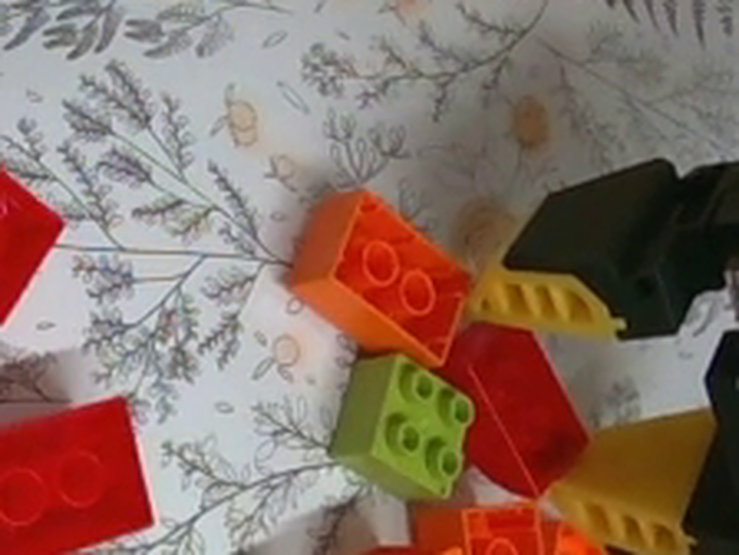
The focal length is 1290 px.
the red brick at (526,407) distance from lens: 0.386m
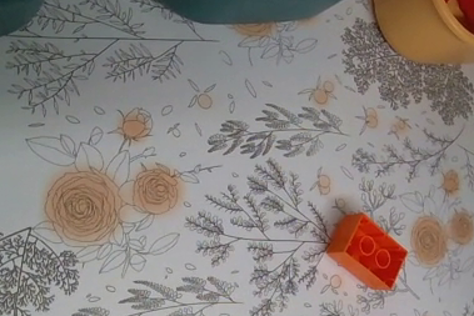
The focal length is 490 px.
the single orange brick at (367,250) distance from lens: 0.327m
